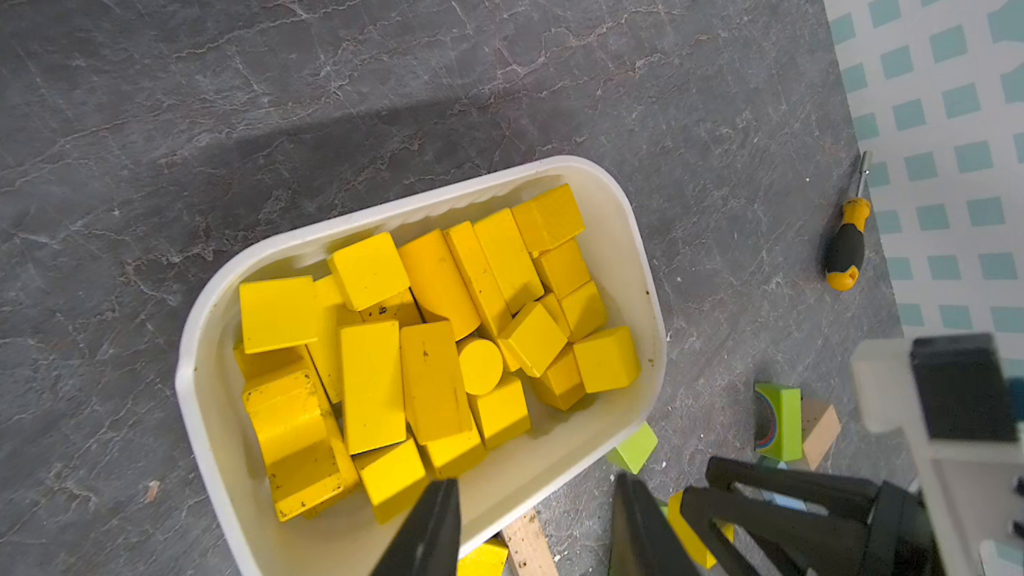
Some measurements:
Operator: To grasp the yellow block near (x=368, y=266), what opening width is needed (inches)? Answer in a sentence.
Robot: That'd be about 1.2 inches.
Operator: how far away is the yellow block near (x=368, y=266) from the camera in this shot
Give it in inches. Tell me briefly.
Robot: Approximately 9.4 inches.
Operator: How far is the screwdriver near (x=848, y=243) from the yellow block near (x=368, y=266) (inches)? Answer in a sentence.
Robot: It comes to 19.6 inches.
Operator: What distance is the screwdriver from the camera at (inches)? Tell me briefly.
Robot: Around 19.9 inches.
